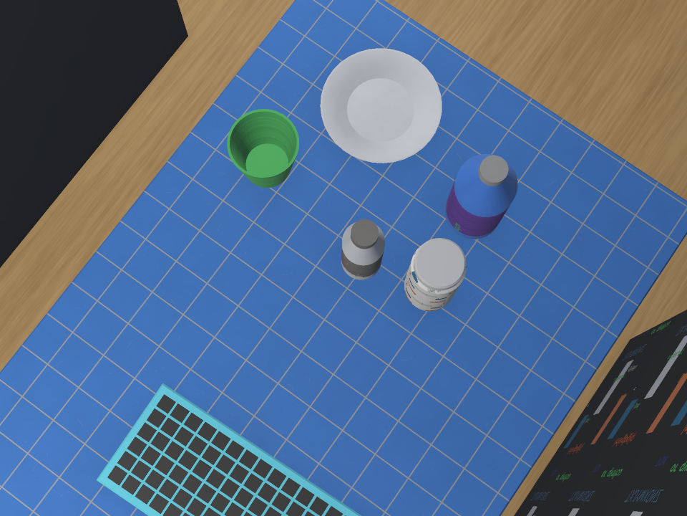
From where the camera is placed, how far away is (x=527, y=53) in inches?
80.28

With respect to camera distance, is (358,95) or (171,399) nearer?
(171,399)

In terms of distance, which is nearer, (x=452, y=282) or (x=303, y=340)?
(x=452, y=282)

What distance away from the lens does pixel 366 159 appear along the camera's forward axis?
1.256 metres

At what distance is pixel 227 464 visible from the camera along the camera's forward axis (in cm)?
117.8

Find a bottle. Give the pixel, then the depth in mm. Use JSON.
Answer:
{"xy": [362, 249], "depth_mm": 1134}

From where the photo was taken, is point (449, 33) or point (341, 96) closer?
point (341, 96)

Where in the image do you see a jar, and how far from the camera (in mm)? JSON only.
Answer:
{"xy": [435, 274], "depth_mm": 1111}

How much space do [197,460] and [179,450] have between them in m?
0.023

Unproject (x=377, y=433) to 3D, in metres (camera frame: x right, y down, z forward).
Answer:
(0.039, 0.202, 1.204)

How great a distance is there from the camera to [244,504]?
46.01 inches

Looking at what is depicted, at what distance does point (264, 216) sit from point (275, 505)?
1.117ft

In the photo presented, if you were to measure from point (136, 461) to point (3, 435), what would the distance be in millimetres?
160

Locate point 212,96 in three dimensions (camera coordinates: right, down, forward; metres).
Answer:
(-0.252, -0.311, 2.012)

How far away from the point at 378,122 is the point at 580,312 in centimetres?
33.4

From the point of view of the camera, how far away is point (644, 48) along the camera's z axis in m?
2.044

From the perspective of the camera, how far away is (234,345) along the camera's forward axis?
1225 mm

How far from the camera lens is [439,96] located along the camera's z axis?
1275 mm

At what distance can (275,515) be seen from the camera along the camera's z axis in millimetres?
1166
